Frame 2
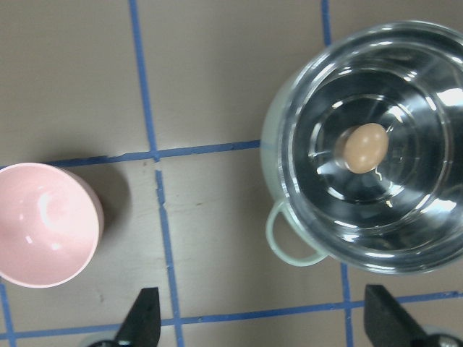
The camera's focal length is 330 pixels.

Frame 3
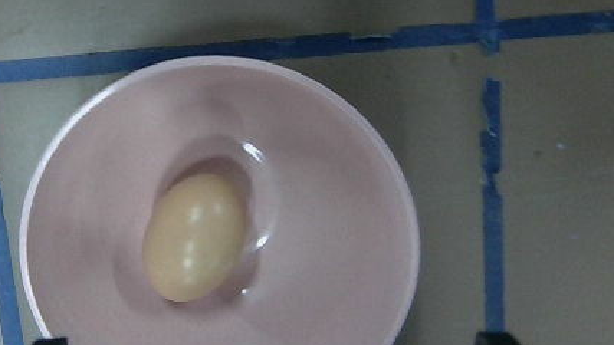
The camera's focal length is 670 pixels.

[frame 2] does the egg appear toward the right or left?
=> right
